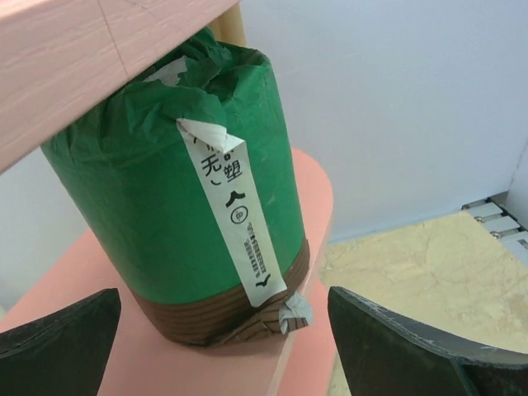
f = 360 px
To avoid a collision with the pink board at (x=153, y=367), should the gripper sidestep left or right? right
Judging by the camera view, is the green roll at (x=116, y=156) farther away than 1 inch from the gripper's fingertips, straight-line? yes
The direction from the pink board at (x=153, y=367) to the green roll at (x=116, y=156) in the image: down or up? up
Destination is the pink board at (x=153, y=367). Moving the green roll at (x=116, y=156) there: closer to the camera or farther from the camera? farther
